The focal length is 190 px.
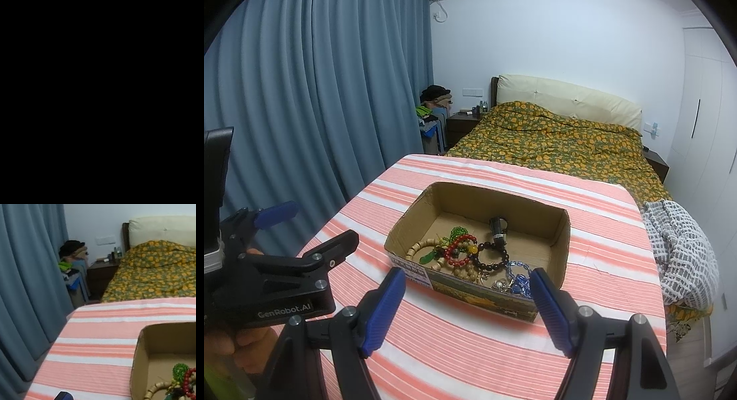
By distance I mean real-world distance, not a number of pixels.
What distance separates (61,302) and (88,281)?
2.008 feet

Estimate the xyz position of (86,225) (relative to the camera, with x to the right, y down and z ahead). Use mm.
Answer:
(-212, -1055, 2446)

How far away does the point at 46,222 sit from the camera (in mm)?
2072

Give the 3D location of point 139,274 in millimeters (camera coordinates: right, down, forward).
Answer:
(390, -275, 1795)

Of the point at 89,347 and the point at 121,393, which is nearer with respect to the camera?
the point at 121,393

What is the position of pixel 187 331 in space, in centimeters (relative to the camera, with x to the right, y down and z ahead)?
(19.1, 6.0, 36.5)

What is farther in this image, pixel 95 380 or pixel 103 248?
pixel 103 248

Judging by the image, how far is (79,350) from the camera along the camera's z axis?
0.524 meters

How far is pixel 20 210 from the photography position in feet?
4.856

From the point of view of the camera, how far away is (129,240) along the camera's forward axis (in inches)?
87.50

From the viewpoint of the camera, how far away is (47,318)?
1.845 meters

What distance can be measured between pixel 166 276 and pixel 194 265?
0.388m

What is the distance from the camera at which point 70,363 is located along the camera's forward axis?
48.2 centimetres

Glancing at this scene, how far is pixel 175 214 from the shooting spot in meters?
2.002

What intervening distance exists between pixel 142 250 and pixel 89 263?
0.901 meters

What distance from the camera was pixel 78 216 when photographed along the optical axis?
2.407m

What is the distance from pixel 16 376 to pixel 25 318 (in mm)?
498

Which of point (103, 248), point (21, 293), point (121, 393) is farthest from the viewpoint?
point (103, 248)

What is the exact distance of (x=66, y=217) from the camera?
246.7 cm

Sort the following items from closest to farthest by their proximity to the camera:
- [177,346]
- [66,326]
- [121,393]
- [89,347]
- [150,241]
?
1. [121,393]
2. [177,346]
3. [89,347]
4. [66,326]
5. [150,241]

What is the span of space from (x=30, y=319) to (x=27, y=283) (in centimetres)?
32.0

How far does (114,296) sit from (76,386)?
103.5cm

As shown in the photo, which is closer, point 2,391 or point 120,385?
point 120,385
